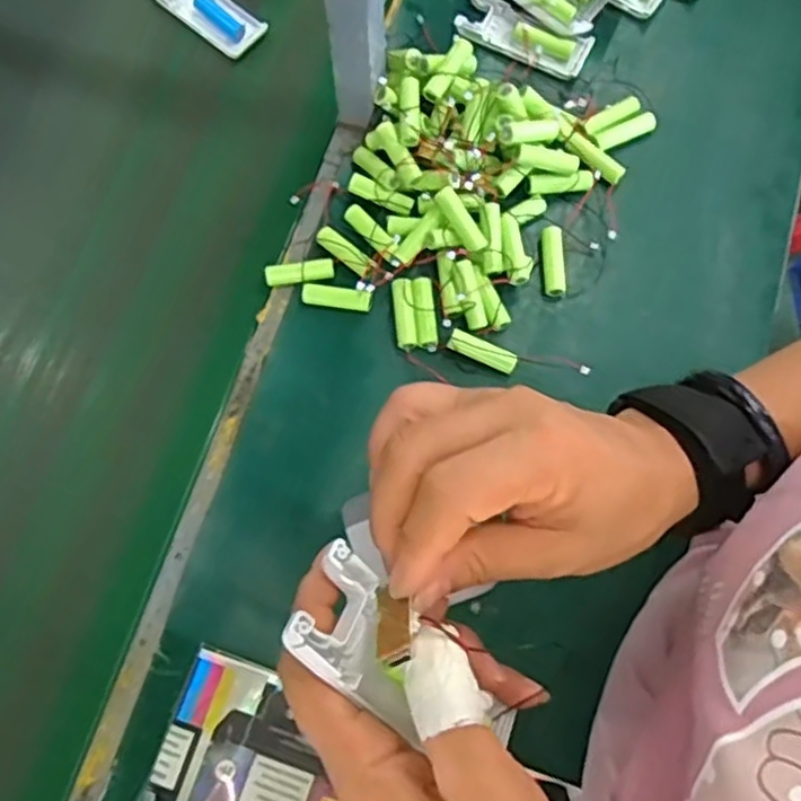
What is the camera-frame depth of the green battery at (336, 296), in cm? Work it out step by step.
Opposite edges: (300, 293), (371, 301)
True size parallel to the image plane ≈ 5.1 cm
Size in pixels = √((371 − 300)² + (301 − 293)²) = 71 px
Focal length ≈ 770 px
Distance from the camera = focal length × true size / size in pixels = 770 × 5.1 / 71 = 55.3 cm
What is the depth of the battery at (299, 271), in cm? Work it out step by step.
Opposite edges: (264, 278), (334, 268)
True size parallel to the image plane ≈ 5.1 cm
Size in pixels = √((334 − 264)² + (278 − 268)²) = 71 px
Distance from the camera = focal length × true size / size in pixels = 770 × 5.1 / 71 = 55.3 cm
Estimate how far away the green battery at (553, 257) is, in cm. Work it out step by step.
Opposite edges: (550, 225), (555, 297)
True size parallel to the image plane ≈ 5.2 cm
Size in pixels = √((555 − 550)² + (297 − 225)²) = 72 px
Distance from the camera = focal length × true size / size in pixels = 770 × 5.2 / 72 = 55.6 cm
